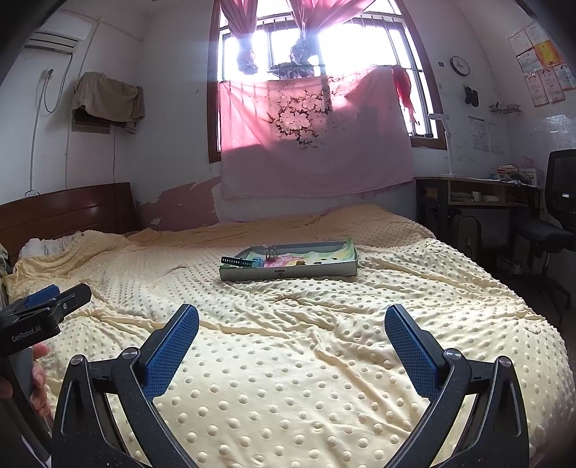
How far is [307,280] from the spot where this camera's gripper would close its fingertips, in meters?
0.345

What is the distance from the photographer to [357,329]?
293 millimetres

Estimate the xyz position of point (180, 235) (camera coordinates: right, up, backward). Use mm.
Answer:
(-771, 54, -1441)

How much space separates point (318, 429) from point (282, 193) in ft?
4.652

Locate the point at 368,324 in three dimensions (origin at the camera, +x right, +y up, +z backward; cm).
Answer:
(11.5, -11.9, -29.2)

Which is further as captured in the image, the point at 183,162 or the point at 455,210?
the point at 183,162

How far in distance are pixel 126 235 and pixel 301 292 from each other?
165.4cm

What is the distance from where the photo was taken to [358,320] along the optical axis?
308mm

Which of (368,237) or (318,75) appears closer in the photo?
(368,237)

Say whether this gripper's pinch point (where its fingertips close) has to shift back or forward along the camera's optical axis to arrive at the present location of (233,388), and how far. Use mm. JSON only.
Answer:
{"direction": "forward", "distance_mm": 66}

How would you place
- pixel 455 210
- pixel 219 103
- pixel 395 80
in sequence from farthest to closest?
pixel 219 103 → pixel 395 80 → pixel 455 210

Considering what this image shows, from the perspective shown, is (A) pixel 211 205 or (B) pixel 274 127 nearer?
(B) pixel 274 127

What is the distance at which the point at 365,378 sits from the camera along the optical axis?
214 millimetres

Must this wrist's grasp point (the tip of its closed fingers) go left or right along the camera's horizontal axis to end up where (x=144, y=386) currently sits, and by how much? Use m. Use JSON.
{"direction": "left", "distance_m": 0.053}

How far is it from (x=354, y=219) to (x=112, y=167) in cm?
194.7

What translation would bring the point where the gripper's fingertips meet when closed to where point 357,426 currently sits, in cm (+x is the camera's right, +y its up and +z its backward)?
(6.4, -14.0, -2.1)

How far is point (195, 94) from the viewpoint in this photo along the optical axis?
4.536 ft

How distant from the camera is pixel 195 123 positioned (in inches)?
56.94

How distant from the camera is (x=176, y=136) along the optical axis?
1490mm

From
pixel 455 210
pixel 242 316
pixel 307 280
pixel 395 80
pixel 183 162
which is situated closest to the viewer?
pixel 242 316

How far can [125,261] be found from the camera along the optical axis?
0.755 meters

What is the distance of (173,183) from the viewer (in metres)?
1.598

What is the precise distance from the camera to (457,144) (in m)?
1.182

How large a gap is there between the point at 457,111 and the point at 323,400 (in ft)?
6.409

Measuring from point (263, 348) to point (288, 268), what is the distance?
0.260 meters

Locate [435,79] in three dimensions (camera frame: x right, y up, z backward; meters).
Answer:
(1.128, 1.264, -1.069)

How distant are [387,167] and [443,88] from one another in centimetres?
90.7
